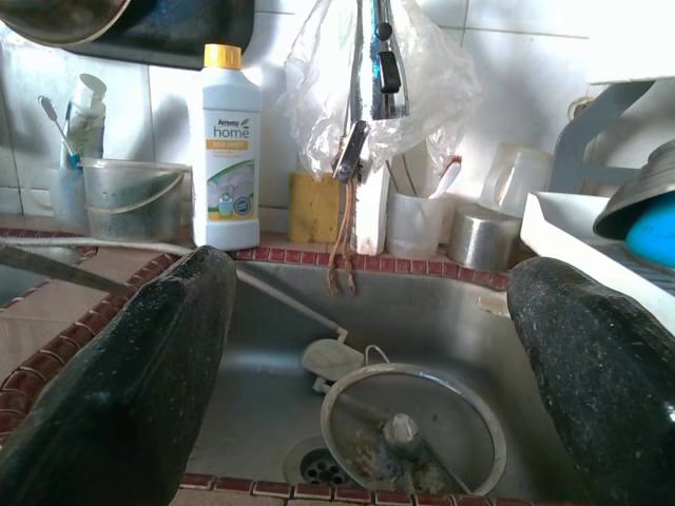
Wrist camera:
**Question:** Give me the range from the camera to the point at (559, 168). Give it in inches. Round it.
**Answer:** 19

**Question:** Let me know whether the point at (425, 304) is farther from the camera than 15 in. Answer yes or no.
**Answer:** Yes.

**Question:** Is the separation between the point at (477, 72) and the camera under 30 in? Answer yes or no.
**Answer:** Yes.

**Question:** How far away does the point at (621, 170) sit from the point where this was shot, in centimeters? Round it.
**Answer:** 51

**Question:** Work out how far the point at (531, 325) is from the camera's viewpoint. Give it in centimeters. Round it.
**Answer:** 9

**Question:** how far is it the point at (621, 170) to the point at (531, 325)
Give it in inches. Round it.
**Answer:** 21

